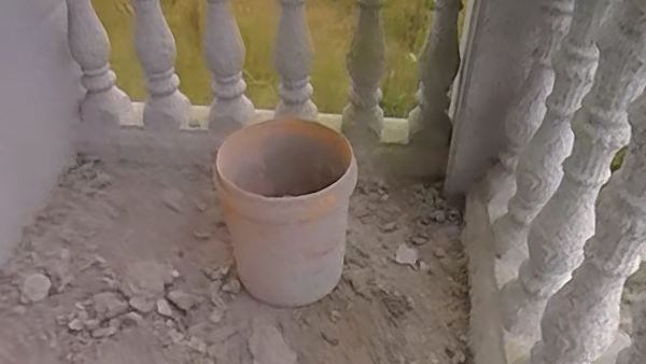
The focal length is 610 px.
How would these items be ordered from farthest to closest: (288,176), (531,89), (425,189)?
(425,189), (288,176), (531,89)

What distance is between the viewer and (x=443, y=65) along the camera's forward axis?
1.385 metres

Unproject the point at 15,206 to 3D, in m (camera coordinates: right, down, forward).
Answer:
(-0.812, 0.064, 1.609)

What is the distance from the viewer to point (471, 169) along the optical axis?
57.57 inches

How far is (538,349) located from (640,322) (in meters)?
0.356

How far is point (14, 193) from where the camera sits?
1608 mm

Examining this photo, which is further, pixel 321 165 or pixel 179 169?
pixel 179 169

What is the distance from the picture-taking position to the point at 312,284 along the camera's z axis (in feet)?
4.397

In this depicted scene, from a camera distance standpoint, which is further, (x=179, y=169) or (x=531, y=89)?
(x=179, y=169)

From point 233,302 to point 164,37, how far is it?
25.47 inches

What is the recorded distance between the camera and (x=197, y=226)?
1525mm

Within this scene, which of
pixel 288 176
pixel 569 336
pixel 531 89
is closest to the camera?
pixel 569 336

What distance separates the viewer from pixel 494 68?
4.196 feet

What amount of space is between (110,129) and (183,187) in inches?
9.81

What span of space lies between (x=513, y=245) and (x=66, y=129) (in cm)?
118.3

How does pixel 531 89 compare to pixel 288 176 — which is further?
pixel 288 176

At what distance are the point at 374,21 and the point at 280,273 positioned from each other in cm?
57.7

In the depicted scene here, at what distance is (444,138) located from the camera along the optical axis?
1520 millimetres

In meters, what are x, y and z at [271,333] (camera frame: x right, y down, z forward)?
(-0.111, 0.328, 1.319)

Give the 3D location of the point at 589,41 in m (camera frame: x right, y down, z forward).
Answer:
(0.410, -0.216, 0.937)

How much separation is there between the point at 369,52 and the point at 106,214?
790mm

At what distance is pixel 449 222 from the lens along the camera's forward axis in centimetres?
150.8

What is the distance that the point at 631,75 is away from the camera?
800 mm
